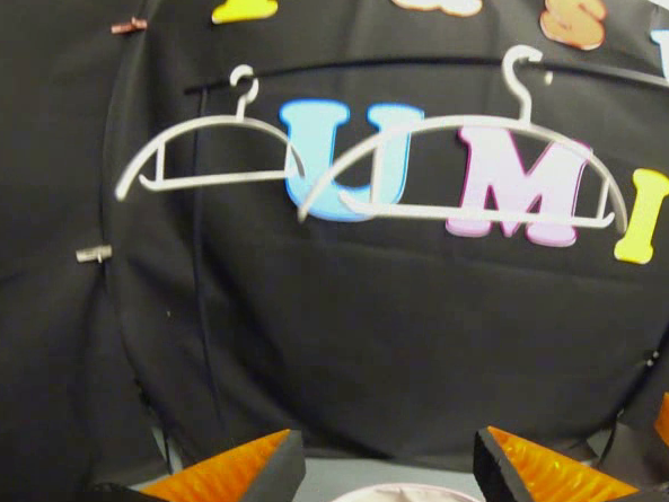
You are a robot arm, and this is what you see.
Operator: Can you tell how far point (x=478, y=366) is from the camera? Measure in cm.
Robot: Around 85.8 centimetres.
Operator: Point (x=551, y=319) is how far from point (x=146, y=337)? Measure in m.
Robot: About 1.192 metres.
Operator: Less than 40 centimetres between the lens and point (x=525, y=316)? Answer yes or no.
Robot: No
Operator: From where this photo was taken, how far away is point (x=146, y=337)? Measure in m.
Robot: Depth: 1.014 metres.
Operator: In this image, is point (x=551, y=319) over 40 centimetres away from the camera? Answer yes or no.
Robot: Yes
